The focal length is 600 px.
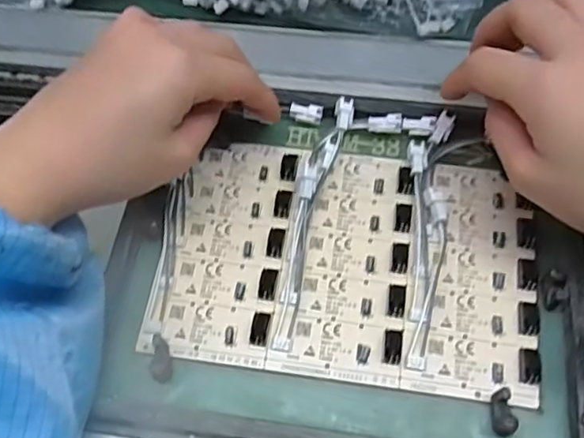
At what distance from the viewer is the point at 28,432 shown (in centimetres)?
23.4

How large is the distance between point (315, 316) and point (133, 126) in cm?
12.6

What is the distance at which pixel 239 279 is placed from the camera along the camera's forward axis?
30.9 centimetres

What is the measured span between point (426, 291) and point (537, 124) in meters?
0.096

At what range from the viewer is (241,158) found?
0.346 metres

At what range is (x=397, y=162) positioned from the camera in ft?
1.112

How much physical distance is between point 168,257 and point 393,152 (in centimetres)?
14.0

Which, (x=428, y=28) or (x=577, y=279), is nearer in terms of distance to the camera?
(x=577, y=279)

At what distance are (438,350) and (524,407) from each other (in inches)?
1.83

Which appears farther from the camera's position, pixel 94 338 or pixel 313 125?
pixel 313 125

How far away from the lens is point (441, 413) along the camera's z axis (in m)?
0.275

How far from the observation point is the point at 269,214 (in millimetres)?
326

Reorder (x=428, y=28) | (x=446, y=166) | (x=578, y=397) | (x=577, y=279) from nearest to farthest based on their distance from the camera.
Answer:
1. (x=578, y=397)
2. (x=577, y=279)
3. (x=446, y=166)
4. (x=428, y=28)

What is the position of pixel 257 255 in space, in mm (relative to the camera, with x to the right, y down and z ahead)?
(-18, 19, 315)

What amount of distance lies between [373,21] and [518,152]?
6.03 inches

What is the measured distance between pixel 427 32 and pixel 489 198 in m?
0.122

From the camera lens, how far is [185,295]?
30.6 cm

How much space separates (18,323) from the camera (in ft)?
0.785

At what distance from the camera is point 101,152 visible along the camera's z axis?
255 millimetres

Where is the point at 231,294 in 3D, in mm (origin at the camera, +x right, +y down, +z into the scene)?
(-31, 39, 306)

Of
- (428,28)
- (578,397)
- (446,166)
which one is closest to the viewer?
(578,397)

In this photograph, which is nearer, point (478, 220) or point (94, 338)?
point (94, 338)

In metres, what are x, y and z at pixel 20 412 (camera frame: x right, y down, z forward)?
(-0.107, 0.077, 0.232)
